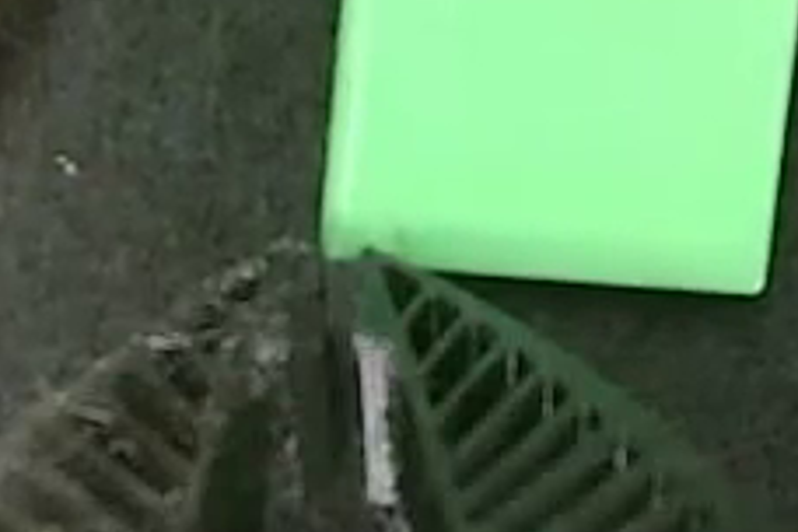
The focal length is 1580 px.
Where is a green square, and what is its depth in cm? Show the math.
Location: (582, 47)
Edges: (338, 29), (794, 79)
Span in pixels = √((794 − 338)² + (79 − 29)²) = 459 px
Real span ≈ 3.7 cm
Distance from the camera = focal length × real span ÷ span in pixels = 1580 × 3.7 ÷ 459 = 12.7 cm
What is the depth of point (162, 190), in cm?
13.2
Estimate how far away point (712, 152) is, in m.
0.13
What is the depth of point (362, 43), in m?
0.12
